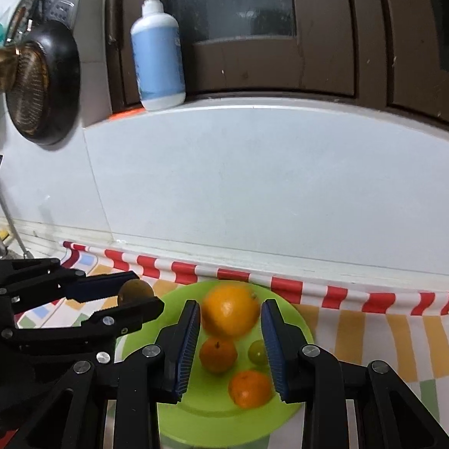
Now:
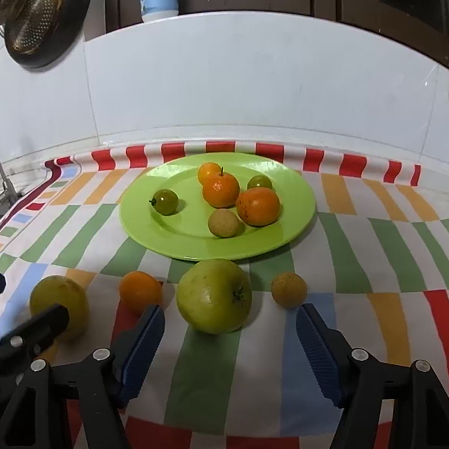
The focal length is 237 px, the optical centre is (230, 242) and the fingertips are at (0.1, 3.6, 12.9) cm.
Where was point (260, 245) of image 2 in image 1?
[240, 435]
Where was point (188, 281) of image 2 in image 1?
out of view
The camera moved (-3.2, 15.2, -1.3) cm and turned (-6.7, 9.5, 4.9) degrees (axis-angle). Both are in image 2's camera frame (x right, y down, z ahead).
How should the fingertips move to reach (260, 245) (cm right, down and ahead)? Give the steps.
In image 1: (240, 435)
Lens distortion: too large to triangulate
Depth ≈ 19.6 cm
Right of the camera = (x - centre x) · depth / focal length = (260 - 230) · 19.6 / 237 = 2.5 cm
Down from the camera = (y - centre y) · depth / focal length = (245 - 242) · 19.6 / 237 = 0.2 cm
Offset = (right, down, depth) - fingertips = (2.5, 0.2, 19.6) - (0.1, 3.6, 12.9) = (2.4, -3.4, 6.7) cm
Is that point where the fingertips would close? no
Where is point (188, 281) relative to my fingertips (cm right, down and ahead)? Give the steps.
In image 1: out of view, so can't triangulate
Depth ≈ 14.2 cm
Right of the camera = (x - centre x) · depth / focal length = (188 - 230) · 14.2 / 237 = -2.5 cm
Down from the camera = (y - centre y) · depth / focal length = (281 - 242) · 14.2 / 237 = 2.3 cm
Offset = (right, down, depth) - fingertips = (-2.5, 2.3, 14.2) - (0.1, 3.6, 12.9) = (-2.6, -1.3, 1.3) cm
Is that point where the fingertips would close? no
